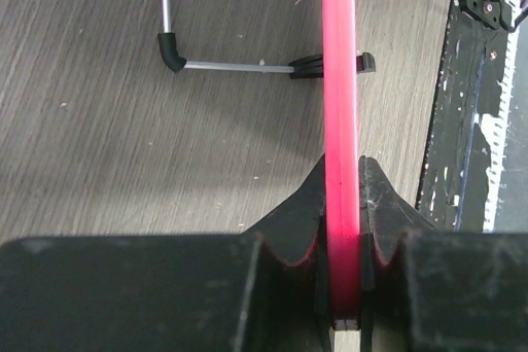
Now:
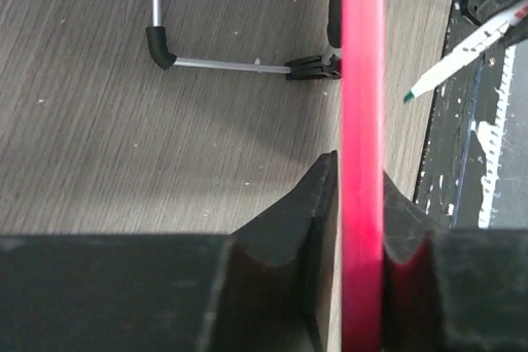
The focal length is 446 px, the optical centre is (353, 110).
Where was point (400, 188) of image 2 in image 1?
[402, 183]
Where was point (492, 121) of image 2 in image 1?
[495, 114]
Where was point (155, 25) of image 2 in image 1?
[166, 31]
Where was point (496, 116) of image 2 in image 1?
[500, 109]
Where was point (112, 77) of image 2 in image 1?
[127, 81]
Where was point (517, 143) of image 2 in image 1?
[521, 135]
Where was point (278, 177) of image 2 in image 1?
[285, 171]
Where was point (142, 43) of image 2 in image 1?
[154, 49]
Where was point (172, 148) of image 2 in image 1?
[184, 145]
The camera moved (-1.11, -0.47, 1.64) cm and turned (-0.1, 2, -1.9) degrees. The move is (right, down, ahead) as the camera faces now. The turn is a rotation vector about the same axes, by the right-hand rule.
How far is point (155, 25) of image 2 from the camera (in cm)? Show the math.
Match in image 1: (166, 31)
Lens distortion: small
Corrected for the turn = (166, 31) rotated by (0.1, -2, 1.9) degrees = (150, 22)
Parallax in x = 150 - 155 = -5 px, too small to triangulate
Depth by eye ≈ 27.1 cm
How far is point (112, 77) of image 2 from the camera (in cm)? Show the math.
Match in image 1: (127, 81)
Lens distortion: small
Corrected for the turn = (127, 81) rotated by (0.1, -2, 1.9) degrees = (108, 72)
Parallax in y = 72 - 77 = -5 px, too small to triangulate
Depth by eye ≈ 25.5 cm
